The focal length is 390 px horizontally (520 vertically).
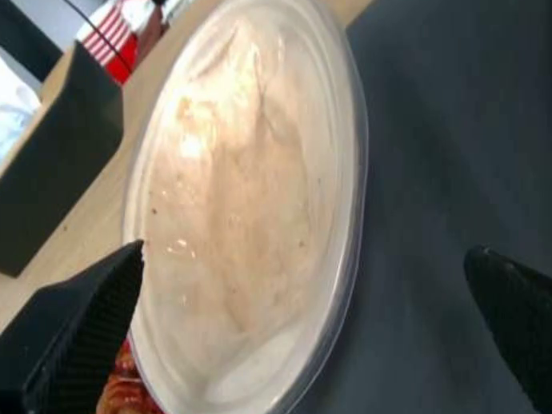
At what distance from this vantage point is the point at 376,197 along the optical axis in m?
0.22

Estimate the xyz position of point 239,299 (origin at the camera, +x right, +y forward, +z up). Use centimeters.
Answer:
(-2.0, 20.9, -3.8)

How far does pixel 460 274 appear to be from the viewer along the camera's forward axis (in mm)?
181

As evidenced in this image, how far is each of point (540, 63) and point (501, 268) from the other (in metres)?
0.14

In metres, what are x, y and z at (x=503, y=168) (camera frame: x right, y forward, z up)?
(0.111, 0.189, 0.014)

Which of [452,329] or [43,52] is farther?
[43,52]

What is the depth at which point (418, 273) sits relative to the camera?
193mm

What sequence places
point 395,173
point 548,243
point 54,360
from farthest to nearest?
point 395,173
point 548,243
point 54,360

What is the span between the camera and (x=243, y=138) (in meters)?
0.26

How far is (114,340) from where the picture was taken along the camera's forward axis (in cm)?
10.0

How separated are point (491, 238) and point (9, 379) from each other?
18.6 centimetres

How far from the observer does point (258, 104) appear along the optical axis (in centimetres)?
24.9

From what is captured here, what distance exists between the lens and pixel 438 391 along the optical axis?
0.17 meters

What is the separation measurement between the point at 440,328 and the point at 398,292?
2.5cm

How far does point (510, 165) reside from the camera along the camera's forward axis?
0.19 m

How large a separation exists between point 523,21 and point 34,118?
0.50m

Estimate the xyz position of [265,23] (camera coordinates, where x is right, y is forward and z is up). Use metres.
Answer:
(-0.006, 0.235, 0.082)

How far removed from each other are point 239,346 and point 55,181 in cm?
42.0

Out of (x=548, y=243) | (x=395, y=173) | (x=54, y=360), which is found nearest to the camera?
(x=54, y=360)

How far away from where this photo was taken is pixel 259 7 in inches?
9.25

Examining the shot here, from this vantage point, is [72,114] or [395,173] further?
[72,114]

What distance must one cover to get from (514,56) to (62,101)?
1.455 ft

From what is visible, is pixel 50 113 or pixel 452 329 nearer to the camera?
pixel 452 329
